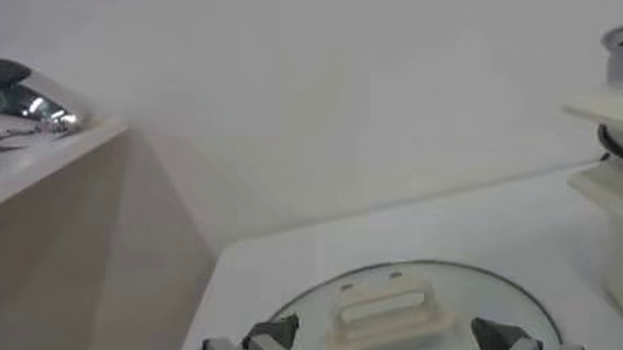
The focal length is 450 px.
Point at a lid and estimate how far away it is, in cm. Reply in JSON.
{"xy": [389, 315], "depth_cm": 37.8}
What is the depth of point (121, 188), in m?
0.61
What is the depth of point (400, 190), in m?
0.66
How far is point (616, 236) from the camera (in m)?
0.37
